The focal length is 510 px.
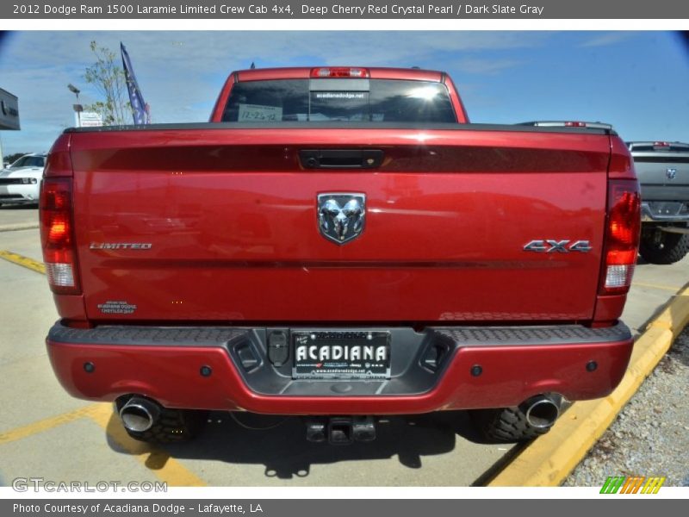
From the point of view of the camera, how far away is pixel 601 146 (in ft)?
6.35

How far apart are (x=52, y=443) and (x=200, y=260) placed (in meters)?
1.64

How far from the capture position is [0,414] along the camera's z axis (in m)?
3.05

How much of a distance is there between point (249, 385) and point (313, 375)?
26 cm

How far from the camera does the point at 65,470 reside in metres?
2.52

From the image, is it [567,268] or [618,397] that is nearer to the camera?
[567,268]

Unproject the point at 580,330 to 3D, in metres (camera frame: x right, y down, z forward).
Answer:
(0.96, 0.29, 2.07)

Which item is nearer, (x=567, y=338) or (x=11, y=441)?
(x=567, y=338)

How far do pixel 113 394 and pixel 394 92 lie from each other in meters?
2.62

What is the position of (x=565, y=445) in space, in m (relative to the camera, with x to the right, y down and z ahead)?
(1.11, 0.94, 2.54)

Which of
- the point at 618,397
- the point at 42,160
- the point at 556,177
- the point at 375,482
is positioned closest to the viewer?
the point at 556,177

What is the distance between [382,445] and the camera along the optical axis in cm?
275

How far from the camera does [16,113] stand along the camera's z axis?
26.5 metres

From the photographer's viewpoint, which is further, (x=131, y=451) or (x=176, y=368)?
(x=131, y=451)

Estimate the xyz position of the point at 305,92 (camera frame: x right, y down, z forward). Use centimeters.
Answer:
(-28, -118, 358)

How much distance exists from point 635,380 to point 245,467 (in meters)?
2.54

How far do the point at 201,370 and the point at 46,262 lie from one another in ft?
2.45

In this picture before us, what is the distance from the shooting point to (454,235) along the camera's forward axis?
1932 millimetres

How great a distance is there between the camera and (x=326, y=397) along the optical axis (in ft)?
6.48

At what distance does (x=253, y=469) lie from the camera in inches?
101

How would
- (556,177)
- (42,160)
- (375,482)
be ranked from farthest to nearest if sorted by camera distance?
(42,160) > (375,482) > (556,177)

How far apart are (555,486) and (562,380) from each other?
672mm

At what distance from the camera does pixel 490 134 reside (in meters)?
1.92
